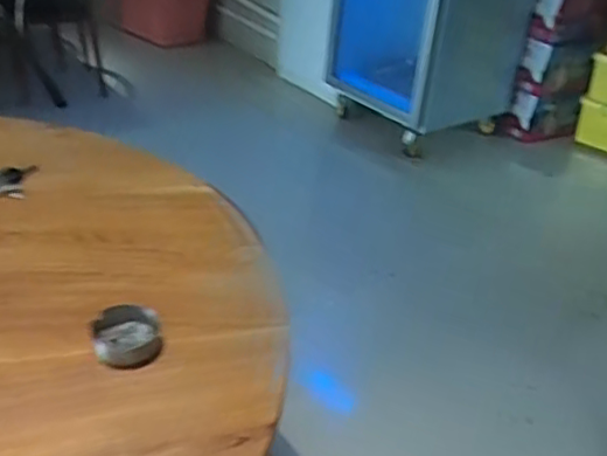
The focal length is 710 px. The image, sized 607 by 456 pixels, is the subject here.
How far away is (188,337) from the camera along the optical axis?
831 mm

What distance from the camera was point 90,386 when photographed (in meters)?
0.755

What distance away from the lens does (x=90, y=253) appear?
3.096 ft

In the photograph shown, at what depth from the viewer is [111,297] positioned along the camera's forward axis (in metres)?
0.863

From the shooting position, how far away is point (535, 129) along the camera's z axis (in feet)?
8.467

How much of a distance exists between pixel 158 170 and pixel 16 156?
256mm

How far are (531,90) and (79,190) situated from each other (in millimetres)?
1824

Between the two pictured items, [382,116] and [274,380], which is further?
[382,116]

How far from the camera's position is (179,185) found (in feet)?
3.570

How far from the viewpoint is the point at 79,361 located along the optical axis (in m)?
0.782

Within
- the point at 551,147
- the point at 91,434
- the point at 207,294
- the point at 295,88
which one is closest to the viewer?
the point at 91,434

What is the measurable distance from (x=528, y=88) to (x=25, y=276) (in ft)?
6.608

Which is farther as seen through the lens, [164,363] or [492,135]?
[492,135]

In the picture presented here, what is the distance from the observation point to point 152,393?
756 mm

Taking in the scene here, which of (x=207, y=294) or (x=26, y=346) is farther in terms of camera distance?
(x=207, y=294)

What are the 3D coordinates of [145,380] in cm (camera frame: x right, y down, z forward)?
(-17.2, 16.5, 76.9)

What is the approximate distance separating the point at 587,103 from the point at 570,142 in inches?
13.73

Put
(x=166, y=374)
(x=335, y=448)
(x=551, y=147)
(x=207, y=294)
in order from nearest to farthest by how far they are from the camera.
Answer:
(x=166, y=374) < (x=207, y=294) < (x=335, y=448) < (x=551, y=147)

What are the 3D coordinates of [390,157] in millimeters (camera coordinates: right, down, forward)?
(314, -256, 2594)

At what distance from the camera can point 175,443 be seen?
0.711 meters

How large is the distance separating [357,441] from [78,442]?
1494 mm

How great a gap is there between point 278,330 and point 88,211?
39.1 cm

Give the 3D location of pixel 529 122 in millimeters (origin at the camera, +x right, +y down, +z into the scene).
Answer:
(824, -386, 2629)
